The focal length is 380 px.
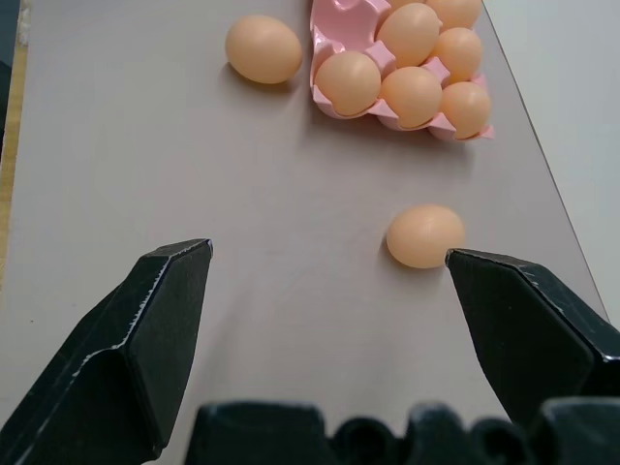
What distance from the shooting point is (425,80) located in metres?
0.244

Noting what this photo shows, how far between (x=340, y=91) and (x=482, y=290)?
0.577 feet

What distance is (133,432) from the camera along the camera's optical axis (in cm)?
6.3

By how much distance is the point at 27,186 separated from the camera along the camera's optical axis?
0.185 meters

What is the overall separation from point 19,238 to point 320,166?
6.42 inches

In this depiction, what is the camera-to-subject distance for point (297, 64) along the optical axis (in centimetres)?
24.3

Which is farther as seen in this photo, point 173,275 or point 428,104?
point 428,104

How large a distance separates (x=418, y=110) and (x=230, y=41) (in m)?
0.125

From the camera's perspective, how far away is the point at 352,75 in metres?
0.229

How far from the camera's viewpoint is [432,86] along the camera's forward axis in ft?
0.799

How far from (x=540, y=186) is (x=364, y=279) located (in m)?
0.187

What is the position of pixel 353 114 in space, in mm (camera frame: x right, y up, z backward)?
(30, 73, -241)

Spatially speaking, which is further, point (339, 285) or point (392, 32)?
point (392, 32)

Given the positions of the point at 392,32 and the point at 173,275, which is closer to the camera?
the point at 173,275

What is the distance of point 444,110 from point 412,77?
0.110ft

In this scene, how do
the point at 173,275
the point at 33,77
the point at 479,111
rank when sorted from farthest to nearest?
the point at 479,111, the point at 33,77, the point at 173,275

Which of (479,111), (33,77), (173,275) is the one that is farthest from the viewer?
(479,111)

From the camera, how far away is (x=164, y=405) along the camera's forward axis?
0.068m

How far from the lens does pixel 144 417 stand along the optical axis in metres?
0.063

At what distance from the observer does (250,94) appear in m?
0.248

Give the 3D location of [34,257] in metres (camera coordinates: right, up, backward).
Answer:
(-0.124, -0.012, -0.172)

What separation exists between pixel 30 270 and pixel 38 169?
0.179ft

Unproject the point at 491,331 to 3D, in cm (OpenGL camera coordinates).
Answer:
(4.0, -2.2, -8.3)
